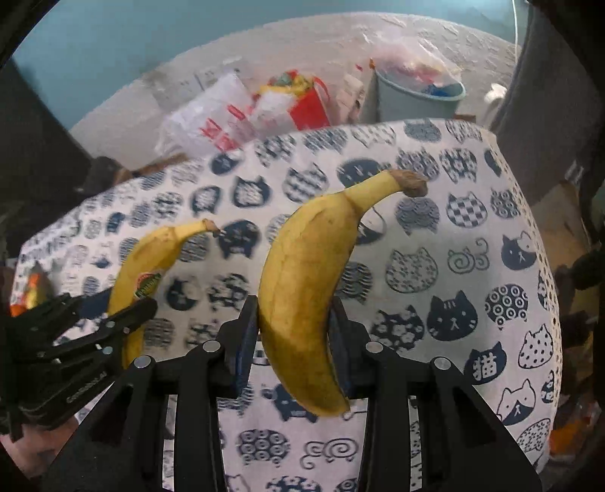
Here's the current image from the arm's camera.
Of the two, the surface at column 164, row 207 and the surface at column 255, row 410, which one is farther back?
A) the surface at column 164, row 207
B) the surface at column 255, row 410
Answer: A) the surface at column 164, row 207
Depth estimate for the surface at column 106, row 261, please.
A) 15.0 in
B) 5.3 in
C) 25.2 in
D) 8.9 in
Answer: D) 8.9 in
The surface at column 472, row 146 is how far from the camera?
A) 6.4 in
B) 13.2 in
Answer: A) 6.4 in
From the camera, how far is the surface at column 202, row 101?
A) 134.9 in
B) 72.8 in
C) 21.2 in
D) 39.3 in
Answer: C) 21.2 in
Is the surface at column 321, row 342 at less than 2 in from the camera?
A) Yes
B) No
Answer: B) No
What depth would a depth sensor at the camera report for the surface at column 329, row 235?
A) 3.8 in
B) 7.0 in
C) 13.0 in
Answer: A) 3.8 in
